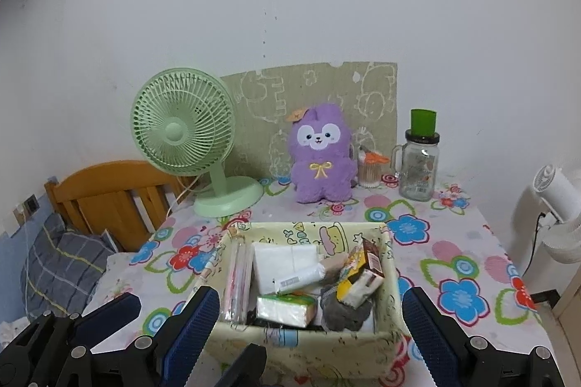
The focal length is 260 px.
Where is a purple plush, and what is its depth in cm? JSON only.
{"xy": [324, 171], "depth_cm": 50.8}
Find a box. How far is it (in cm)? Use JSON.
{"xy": [347, 356], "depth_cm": 19.4}
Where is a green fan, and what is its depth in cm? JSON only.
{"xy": [182, 115], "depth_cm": 36.9}
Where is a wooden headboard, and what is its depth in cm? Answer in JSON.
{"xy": [95, 201], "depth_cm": 74.7}
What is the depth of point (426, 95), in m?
0.510
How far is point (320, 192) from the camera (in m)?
0.526
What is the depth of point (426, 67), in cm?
47.1
